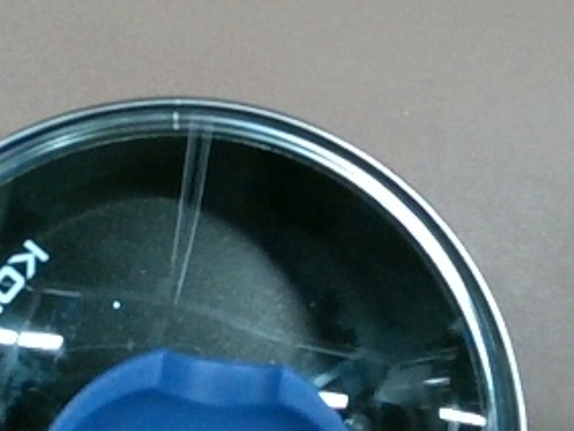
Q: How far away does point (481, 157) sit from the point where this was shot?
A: The distance from the camera to point (481, 157) comes out to 30.0 cm.
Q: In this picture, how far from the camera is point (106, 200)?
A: Judging by eye, point (106, 200) is 21.2 cm from the camera.
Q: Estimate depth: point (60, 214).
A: The distance from the camera to point (60, 214) is 20.4 cm.
